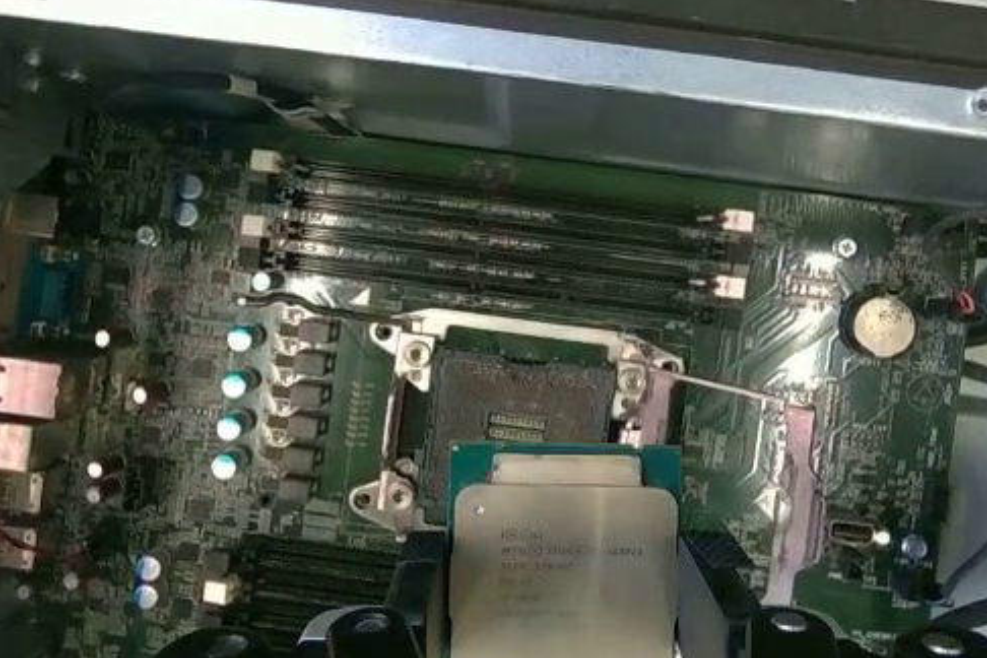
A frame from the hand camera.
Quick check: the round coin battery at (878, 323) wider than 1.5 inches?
no
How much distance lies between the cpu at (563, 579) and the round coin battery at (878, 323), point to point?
0.157 meters
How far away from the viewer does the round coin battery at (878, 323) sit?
0.259 meters
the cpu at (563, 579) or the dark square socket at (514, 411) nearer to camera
the cpu
